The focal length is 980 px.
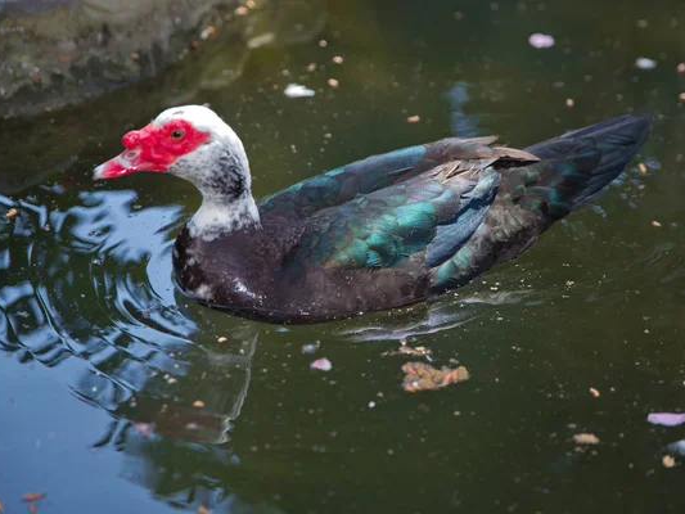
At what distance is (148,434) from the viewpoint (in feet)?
13.2

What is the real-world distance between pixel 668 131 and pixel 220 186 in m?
3.22

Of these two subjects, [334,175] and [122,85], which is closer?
[334,175]

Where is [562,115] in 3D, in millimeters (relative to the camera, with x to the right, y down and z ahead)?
(1461, -944, 6499)

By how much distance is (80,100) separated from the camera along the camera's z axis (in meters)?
6.57

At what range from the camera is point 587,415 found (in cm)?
419

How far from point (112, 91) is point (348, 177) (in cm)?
241

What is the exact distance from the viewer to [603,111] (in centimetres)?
652

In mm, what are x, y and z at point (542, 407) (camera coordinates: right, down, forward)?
(869, 655, 4239)

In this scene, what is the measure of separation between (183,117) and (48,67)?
238cm

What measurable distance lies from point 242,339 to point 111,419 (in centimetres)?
77

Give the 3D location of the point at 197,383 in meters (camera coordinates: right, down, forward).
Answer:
(-0.64, 0.56, 4.32)

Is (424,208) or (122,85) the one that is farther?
(122,85)

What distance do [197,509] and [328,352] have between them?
106cm

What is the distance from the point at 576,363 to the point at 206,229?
1.85 meters

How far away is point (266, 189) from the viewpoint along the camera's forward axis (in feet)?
18.8

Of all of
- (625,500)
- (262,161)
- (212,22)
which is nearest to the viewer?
(625,500)

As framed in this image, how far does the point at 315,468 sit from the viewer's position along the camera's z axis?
12.8 ft

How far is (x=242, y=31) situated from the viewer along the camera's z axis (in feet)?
24.2

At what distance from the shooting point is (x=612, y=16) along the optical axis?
769 cm

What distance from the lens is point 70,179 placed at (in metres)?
5.75

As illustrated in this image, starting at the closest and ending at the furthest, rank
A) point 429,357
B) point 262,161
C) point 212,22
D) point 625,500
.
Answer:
point 625,500, point 429,357, point 262,161, point 212,22

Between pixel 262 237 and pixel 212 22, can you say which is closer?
pixel 262 237
